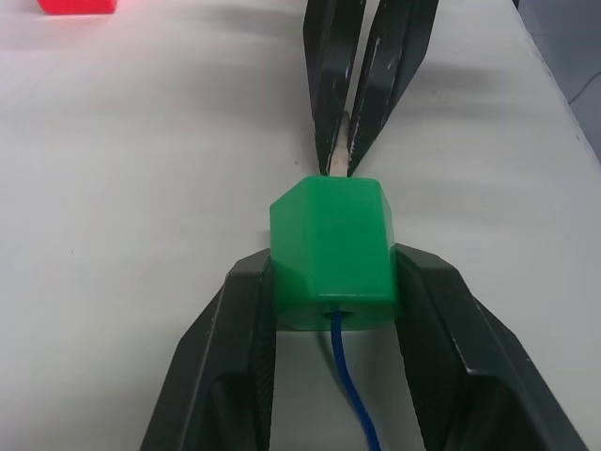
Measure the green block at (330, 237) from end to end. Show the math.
True size ~ 3.1 cm
Endpoints: (325, 176), (338, 311)
Size in pixels = sqrt((338 - 325)**2 + (311 - 176)**2) = 136 px
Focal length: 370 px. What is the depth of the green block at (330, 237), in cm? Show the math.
Depth = focal length * true size / size in pixels = 370 * 3.1 / 136 = 8.4 cm
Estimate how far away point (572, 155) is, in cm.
12.9
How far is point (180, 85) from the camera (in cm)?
13.7
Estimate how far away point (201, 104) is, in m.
0.132
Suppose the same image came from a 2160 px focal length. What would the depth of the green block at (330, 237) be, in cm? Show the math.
Depth = focal length * true size / size in pixels = 2160 * 3.1 / 136 = 49.2 cm
